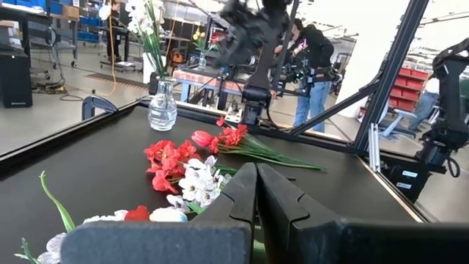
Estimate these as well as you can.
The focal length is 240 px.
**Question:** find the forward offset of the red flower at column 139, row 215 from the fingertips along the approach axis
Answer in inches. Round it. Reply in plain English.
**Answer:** Moving straight along its axis, the tool tip reaches the level of the red flower at column 139, row 215 after 5 inches.

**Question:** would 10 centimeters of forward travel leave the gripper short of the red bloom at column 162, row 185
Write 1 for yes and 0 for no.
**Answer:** 1

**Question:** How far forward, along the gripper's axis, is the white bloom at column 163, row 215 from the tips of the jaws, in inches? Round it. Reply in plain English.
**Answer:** In the gripper's forward direction, the gap from the tips to the white bloom at column 163, row 215 measures 6 inches.

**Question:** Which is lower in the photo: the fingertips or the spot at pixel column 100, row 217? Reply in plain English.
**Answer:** In the photo, the spot at pixel column 100, row 217 appears lower than the fingertips.

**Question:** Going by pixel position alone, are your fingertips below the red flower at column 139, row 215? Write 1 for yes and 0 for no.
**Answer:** 0.

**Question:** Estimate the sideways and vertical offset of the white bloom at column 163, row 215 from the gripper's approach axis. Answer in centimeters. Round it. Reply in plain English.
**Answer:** The sideways and vertical offset from the gripper's axis to the white bloom at column 163, row 215 is 10 centimeters left and 14 centimeters down.

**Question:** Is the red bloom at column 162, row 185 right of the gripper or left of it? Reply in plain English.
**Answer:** In this image, the red bloom at column 162, row 185 sits on the gripper's left.

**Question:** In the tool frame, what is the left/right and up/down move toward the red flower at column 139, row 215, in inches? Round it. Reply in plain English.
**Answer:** Aligning the claw with the red flower at column 139, row 215 in the gripper frame takes 5 inches left and 5 inches down.

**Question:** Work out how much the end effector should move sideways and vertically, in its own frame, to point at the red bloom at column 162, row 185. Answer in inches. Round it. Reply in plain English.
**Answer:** Aligning the claw with the red bloom at column 162, row 185 in gripper coordinates takes 5 inches left and 6 inches down.

